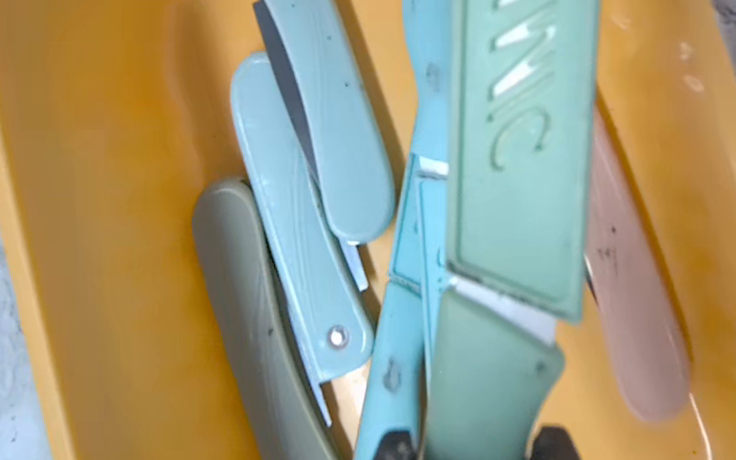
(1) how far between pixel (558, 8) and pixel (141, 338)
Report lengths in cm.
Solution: roughly 14.7 centimetres
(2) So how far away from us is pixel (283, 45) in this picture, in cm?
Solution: roughly 18.8 centimetres
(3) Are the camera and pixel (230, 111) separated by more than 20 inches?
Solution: no
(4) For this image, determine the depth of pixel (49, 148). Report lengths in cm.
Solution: roughly 16.7 centimetres
